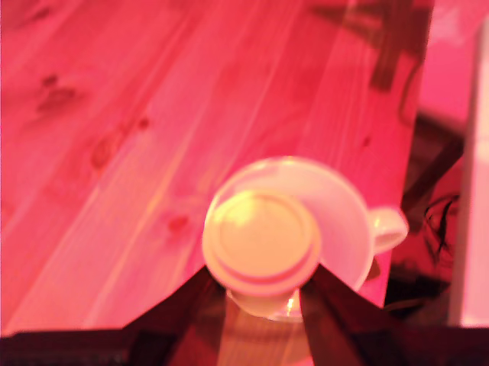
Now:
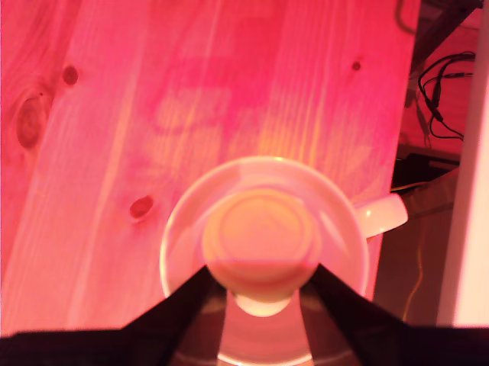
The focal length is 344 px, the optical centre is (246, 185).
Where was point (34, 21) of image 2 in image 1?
[125, 86]
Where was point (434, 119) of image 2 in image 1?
[441, 250]
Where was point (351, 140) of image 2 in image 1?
[361, 194]
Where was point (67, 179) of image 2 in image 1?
[121, 196]
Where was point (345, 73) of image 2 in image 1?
[357, 147]
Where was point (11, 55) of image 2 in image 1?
[102, 105]
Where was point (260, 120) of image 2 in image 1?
hidden
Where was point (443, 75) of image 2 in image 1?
[447, 212]
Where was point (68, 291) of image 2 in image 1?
[96, 290]
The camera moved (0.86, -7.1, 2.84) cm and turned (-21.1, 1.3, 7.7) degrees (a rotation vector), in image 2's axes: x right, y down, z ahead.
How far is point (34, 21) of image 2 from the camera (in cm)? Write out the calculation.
In image 1: (125, 86)
Lens distortion: small
Corrected for the turn = (125, 86) rotated by (21.1, -1.3, -7.7) degrees = (67, -54)
Shift in y = -54 - 21 = -75 px
Pixels from centre = -54 - 185 = -239 px
Depth = (focal length * move down - pixels from centre * move ahead) / shift = (344 * (-7.1) - (-239) * 2.84) / (-75) = (-2442.4 - (-678.76)) / (-75) = -1763.64 / (-75) = 23.5 cm
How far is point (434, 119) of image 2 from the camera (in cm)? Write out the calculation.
In image 1: (441, 250)
Lens distortion: small
Corrected for the turn = (441, 250) rotated by (21.1, -1.3, -7.7) degrees = (432, 96)
Shift in y = 96 - 119 = -23 px
Pixels from centre = 96 - 185 = -89 px
Depth = (focal length * move down - pixels from centre * move ahead) / shift = (344 * (-7.1) - (-89) * 2.84) / (-23) = (-2442.4 - (-252.76)) / (-23) = -2189.64 / (-23) = 95.2 cm
